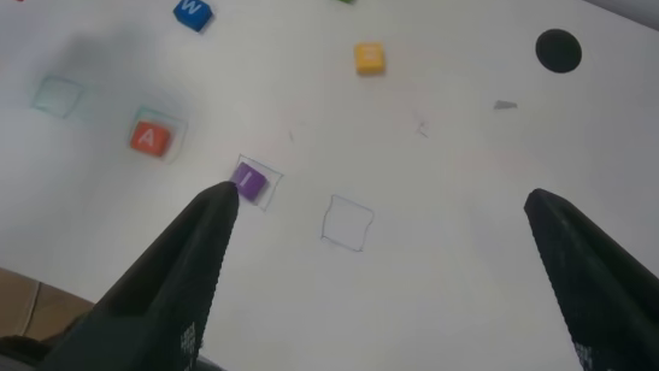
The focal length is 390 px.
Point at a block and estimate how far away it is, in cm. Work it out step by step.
Pixel: (369, 52)
Endpoints: (370, 42), (370, 74)
Apparent span = 74 - 42 = 32 px
Real span ~ 3.5 cm
Distance from the camera = focal length * real span / apparent span = 390 * 3.5 / 32 = 42.7 cm
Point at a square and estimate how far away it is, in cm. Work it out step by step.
Pixel: (349, 217)
Endpoints: (325, 215), (366, 231)
Apparent span = sqrt((366 - 325)**2 + (231 - 215)**2) = 44 px
Real span ~ 4.7 cm
Distance from the camera = focal length * real span / apparent span = 390 * 4.7 / 44 = 41.7 cm
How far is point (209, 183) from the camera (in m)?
0.421
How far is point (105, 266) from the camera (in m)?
0.399
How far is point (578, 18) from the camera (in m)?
0.486
